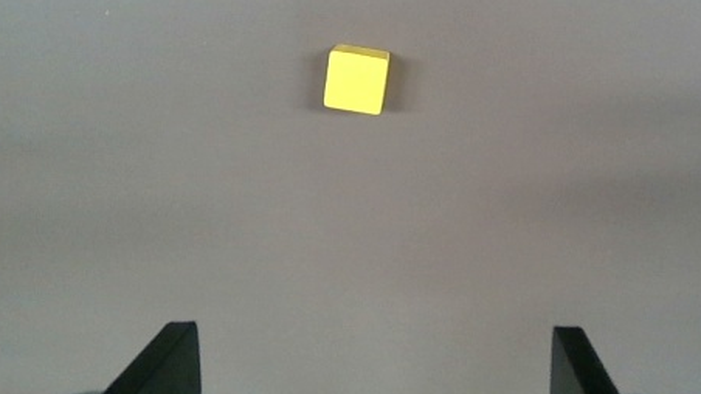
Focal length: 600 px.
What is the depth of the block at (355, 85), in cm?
50.6
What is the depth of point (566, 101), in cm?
56.6
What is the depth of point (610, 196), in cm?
59.0
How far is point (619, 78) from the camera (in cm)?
56.1
